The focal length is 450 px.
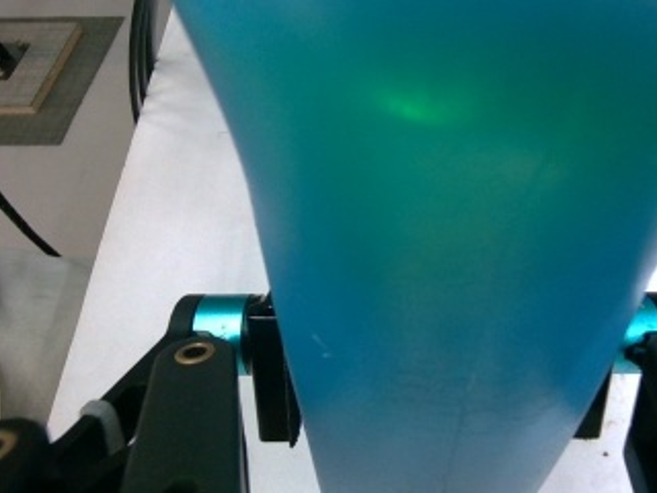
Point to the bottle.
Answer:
[467,206]

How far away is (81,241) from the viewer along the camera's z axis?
1022mm

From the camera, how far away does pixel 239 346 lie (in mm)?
82

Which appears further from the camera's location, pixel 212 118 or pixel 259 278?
pixel 212 118

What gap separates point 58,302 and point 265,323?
0.317 meters

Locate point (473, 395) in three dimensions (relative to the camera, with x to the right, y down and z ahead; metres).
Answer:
(0.021, 0.022, 0.063)

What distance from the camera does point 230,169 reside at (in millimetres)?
286

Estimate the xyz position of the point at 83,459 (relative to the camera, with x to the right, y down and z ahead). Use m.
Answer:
(-0.033, 0.028, 0.062)

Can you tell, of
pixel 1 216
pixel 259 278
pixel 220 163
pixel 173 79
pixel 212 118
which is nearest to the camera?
pixel 259 278

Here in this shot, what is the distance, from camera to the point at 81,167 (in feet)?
3.758

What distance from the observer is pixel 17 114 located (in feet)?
4.148

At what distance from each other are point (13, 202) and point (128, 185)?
1022 millimetres

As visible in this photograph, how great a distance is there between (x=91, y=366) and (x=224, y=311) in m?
0.175

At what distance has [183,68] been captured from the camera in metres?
0.345

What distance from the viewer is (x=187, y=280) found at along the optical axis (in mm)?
246

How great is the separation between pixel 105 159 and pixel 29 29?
0.626 meters

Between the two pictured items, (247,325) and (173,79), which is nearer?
(247,325)

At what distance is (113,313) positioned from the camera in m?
0.240
